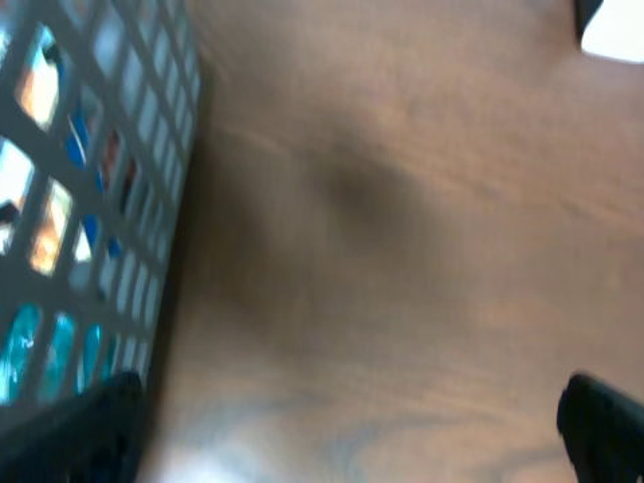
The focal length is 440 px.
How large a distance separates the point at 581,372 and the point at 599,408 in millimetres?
295

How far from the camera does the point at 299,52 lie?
0.386 meters

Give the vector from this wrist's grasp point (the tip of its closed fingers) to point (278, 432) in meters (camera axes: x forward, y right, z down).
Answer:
(0.196, -0.034, 0.093)

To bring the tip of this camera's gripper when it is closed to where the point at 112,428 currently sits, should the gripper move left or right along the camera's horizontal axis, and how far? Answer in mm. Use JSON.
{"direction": "left", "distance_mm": 48}

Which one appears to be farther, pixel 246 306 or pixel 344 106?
pixel 344 106

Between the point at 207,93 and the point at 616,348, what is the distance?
390 millimetres

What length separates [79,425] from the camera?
80mm

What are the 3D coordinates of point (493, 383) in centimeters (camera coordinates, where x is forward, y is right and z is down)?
(31.4, 12.7, 10.5)

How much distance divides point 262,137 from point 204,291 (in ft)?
0.433

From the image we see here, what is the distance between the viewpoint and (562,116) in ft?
1.292

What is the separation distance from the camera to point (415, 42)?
402 millimetres

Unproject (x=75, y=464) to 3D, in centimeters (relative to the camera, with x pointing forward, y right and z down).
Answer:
(8.1, -4.4, 4.0)

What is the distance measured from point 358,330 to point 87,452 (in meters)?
0.245

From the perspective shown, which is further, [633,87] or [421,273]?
[633,87]

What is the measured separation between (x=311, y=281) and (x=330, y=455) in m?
0.120

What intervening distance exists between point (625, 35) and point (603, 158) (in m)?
0.126

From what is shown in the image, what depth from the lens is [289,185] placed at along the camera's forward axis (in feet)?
1.138

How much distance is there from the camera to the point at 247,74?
374mm

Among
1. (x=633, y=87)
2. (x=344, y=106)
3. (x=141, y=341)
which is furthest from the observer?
(x=633, y=87)

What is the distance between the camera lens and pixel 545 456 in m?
0.301

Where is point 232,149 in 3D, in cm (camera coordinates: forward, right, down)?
(35.2, -7.0, -7.3)

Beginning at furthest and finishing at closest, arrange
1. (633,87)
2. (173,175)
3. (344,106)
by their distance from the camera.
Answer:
(633,87), (344,106), (173,175)

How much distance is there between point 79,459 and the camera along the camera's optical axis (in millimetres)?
81

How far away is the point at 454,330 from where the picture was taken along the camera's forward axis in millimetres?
323

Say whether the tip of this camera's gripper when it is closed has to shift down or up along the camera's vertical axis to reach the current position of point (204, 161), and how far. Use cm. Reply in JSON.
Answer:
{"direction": "up", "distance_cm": 9.6}

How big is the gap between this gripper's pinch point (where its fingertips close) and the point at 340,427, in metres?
0.221

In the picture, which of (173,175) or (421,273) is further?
(421,273)
